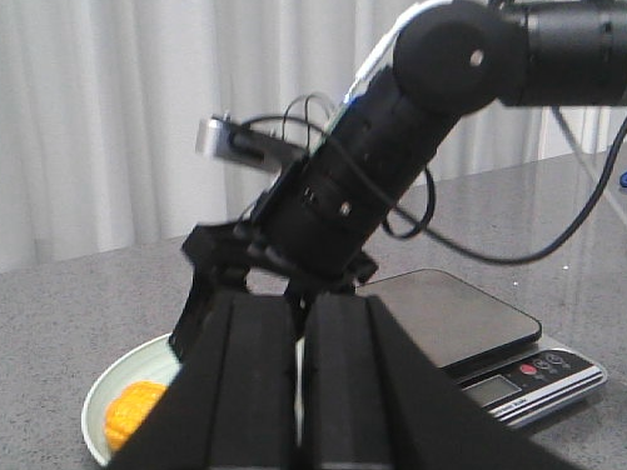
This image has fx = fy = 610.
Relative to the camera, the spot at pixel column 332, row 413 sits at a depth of 8.6 centimetres.
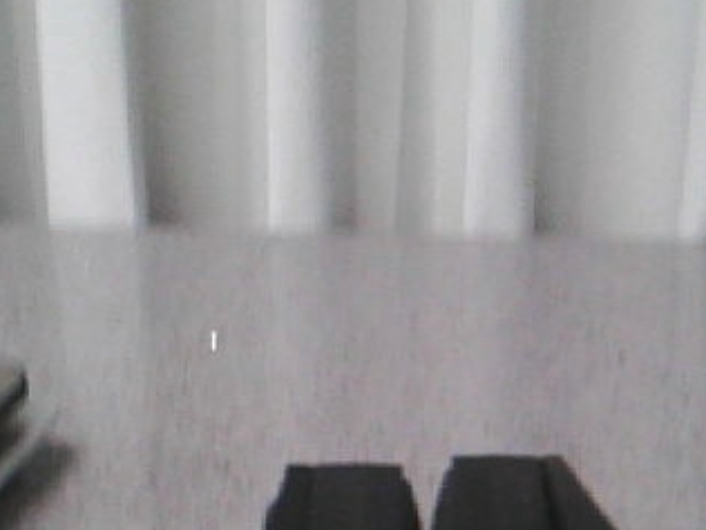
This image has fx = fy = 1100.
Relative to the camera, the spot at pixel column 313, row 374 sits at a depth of 49.7 centimetres.
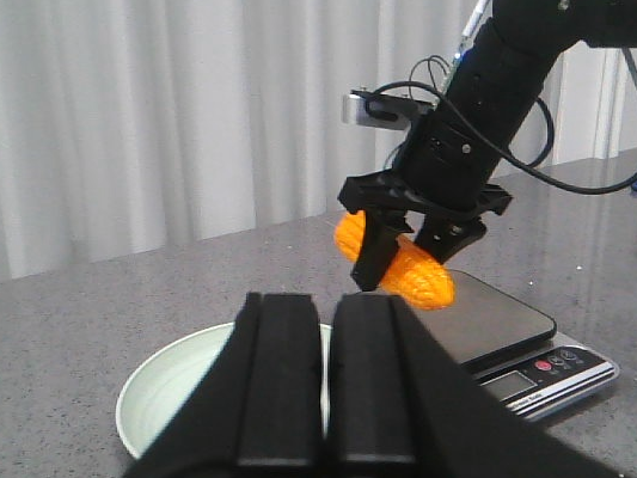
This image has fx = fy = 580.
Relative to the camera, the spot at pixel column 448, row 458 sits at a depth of 6.8 centimetres.
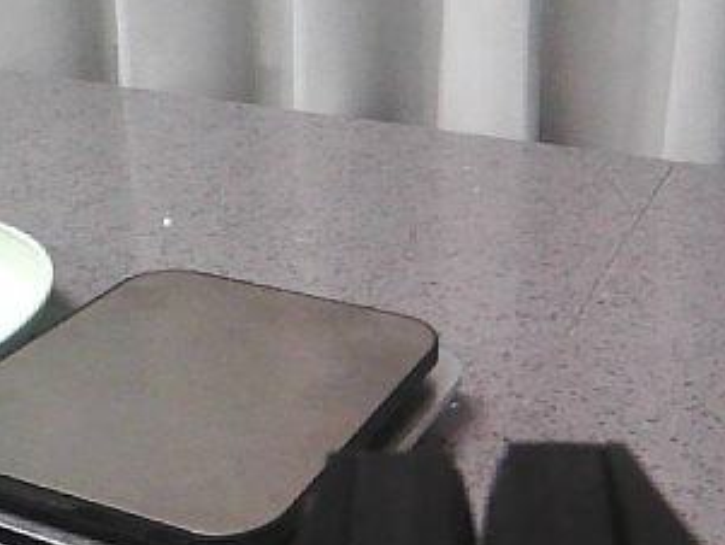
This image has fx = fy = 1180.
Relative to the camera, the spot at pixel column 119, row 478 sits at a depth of 36.4 centimetres.
